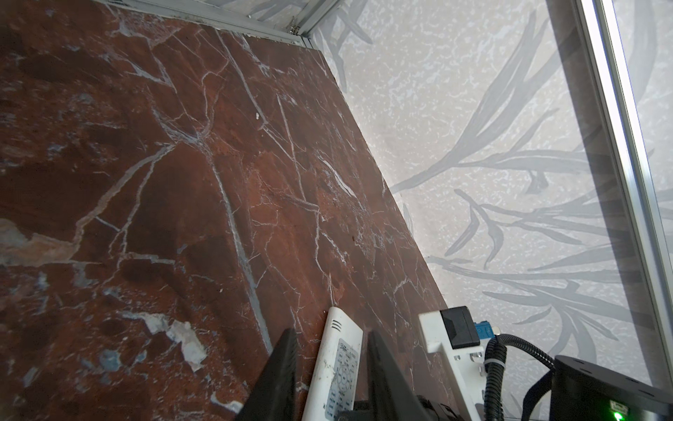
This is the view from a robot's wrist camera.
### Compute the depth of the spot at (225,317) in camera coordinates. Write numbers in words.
Seventeen centimetres.

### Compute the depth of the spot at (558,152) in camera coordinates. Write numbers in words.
Forty-five centimetres.

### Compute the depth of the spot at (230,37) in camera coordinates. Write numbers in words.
Twenty-eight centimetres.

